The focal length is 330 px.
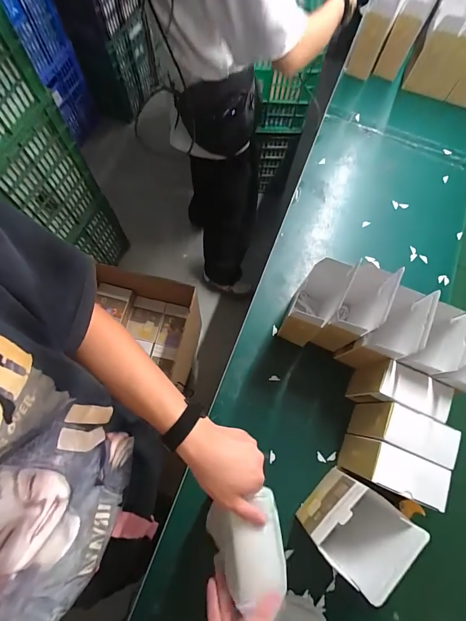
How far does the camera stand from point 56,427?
0.322 meters

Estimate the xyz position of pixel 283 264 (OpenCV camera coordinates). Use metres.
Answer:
(0.122, -0.111, 0.807)

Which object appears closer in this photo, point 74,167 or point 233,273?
point 74,167

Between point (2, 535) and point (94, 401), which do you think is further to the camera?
point (94, 401)

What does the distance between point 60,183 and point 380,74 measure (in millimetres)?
1022

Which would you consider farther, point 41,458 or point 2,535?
point 41,458

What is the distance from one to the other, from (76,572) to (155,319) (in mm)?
910

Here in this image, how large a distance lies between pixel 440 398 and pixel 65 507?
1.901ft

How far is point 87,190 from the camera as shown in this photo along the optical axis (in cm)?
111.6

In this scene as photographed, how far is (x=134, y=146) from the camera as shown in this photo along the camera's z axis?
153.2 cm

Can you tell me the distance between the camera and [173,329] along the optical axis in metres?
1.222

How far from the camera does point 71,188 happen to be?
3.411 feet

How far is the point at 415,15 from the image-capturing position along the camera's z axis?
2.690 feet

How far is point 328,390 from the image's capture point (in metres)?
0.733

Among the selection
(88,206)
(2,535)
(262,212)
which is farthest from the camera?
(262,212)

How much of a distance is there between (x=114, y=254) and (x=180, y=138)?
0.686 meters

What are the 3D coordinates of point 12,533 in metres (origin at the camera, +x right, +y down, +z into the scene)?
(-0.176, 0.177, 0.263)

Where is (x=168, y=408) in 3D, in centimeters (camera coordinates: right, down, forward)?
(-7.8, 11.8, 39.9)

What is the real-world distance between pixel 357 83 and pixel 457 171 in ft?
1.310

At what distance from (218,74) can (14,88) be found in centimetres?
45.8

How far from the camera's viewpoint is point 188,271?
151.2 cm

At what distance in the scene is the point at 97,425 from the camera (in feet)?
1.267

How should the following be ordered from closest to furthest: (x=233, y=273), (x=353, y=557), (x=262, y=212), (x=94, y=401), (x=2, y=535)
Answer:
(x=2, y=535) < (x=94, y=401) < (x=353, y=557) < (x=233, y=273) < (x=262, y=212)
